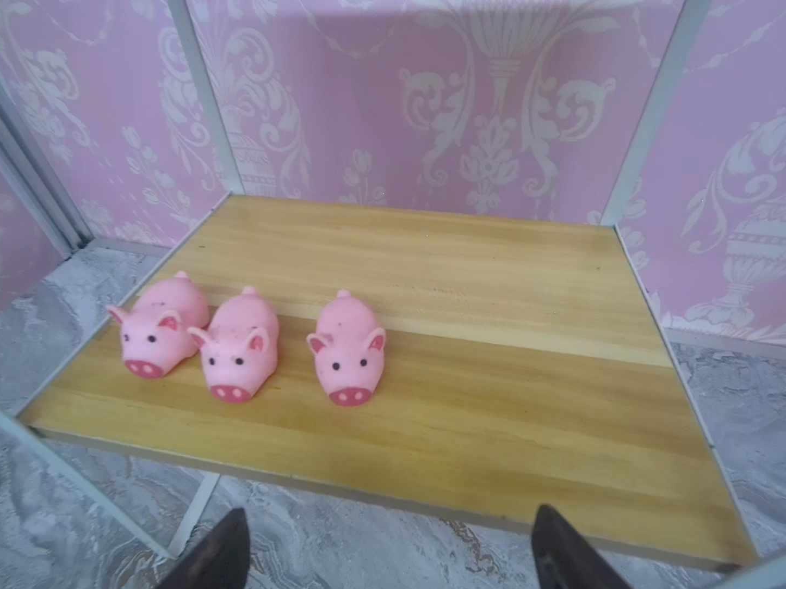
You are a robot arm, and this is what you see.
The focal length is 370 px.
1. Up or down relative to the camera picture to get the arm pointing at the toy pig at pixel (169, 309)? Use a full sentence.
In image space, the end effector points at the toy pig at pixel (169, 309) after moving up.
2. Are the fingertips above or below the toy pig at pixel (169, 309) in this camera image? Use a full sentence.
The fingertips appear below the toy pig at pixel (169, 309) in the camera image.
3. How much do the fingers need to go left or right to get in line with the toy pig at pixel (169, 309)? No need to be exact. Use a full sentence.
I need to move sideways to line up with the toy pig at pixel (169, 309), and the move is 10cm to the left.
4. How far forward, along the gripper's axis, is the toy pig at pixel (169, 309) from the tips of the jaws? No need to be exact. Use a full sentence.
Moving straight along its axis, the tool tip reaches the level of the toy pig at pixel (169, 309) after 9cm.
